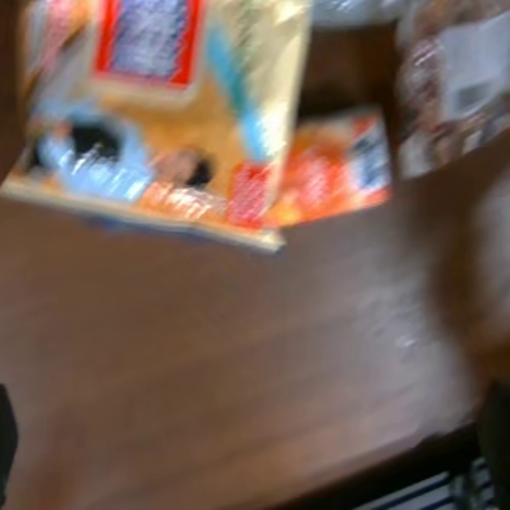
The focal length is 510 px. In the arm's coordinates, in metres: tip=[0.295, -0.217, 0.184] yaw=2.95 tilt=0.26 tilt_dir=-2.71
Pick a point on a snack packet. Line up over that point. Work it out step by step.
Snack packet: pixel (165, 27)
Going straight down, the gripper lands at: (184, 212)
Offset right in the picture ≈ -0.004 m
Offset up in the picture ≈ 0.078 m
Picture right, in the arm's axes = (cos(yaw), sin(yaw)) = (cos(2.95), sin(2.95)) = (-0.982, 0.190)
Picture up, in the arm's axes = (-sin(yaw), cos(yaw)) = (-0.190, -0.982)
Move = offset right · picture right + offset up · picture up = -0.004 · (-0.982, 0.190) + 0.078 · (-0.190, -0.982) = (-0.011, -0.077) m
Target = tip + move = (0.295, -0.217) + (-0.011, -0.077) = (0.284, -0.294) m
Distance to move = √((-0.011)² + (-0.077)²) = 0.078 m
Lined up before the move (within 0.02 m)? 0.078 ≥ 0.02, so no
